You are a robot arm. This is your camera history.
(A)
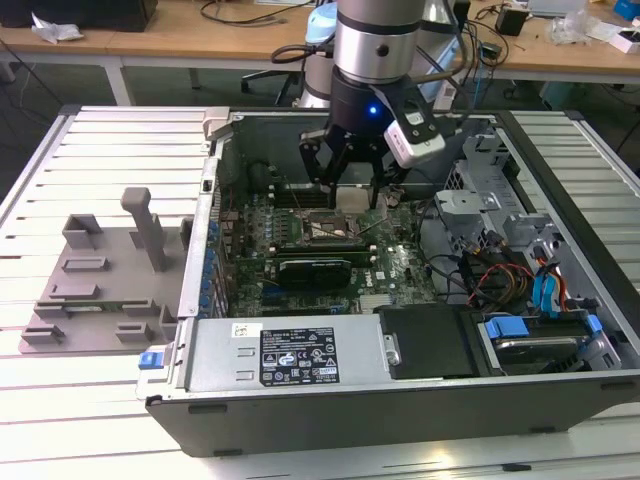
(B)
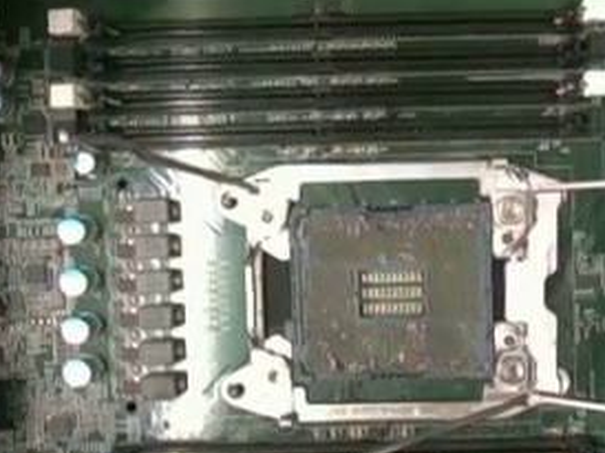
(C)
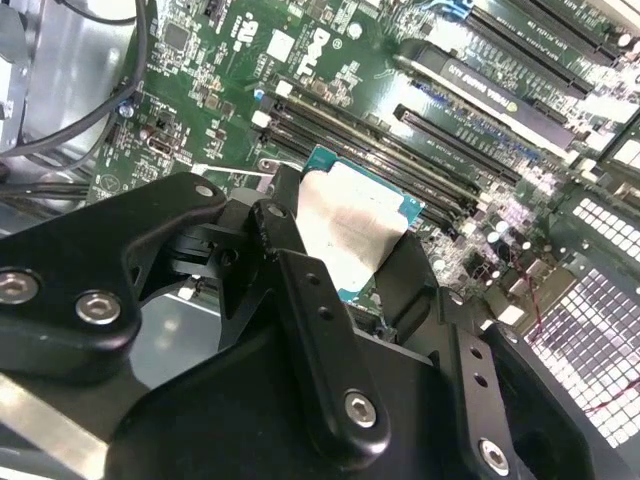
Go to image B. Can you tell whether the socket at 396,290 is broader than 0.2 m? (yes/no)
no
